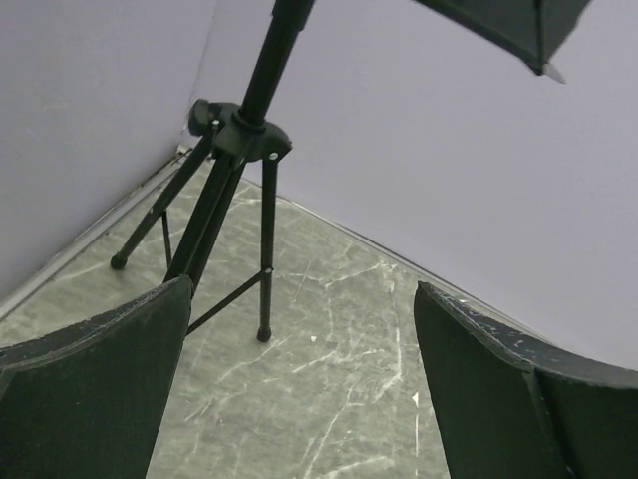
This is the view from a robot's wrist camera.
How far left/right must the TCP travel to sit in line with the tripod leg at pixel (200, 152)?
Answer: Estimate: 9.0 cm to the left.
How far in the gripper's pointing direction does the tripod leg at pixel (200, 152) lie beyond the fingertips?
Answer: 17.2 cm ahead.
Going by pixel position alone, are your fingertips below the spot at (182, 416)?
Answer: No.
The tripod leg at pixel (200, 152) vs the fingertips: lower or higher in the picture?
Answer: The tripod leg at pixel (200, 152) is higher in the picture.
